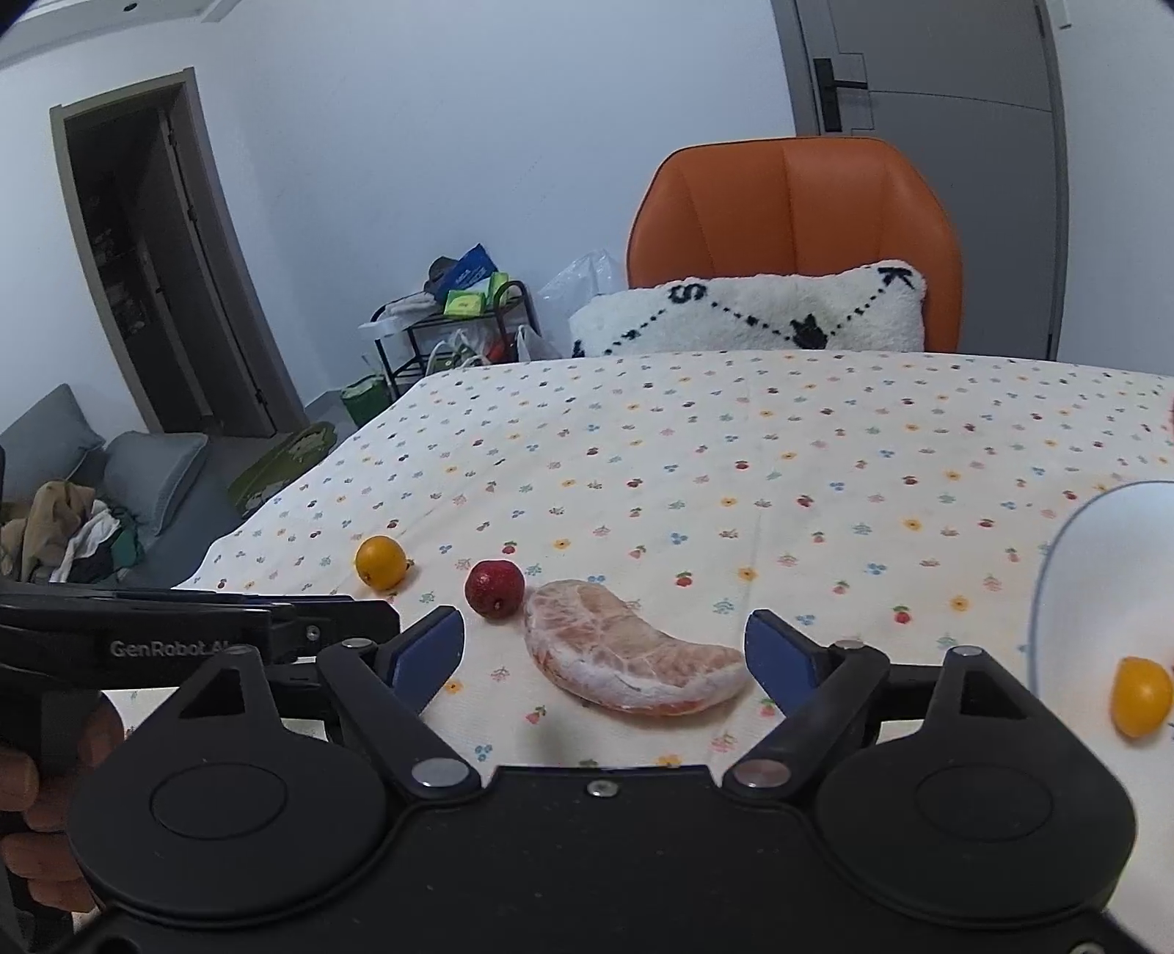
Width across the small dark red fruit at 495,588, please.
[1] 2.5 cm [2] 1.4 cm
1
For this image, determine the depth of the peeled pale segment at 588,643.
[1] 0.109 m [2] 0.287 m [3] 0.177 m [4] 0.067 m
3
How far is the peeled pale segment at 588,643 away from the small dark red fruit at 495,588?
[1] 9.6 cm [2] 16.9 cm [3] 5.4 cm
3
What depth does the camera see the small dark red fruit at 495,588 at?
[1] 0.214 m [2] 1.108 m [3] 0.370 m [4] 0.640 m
1
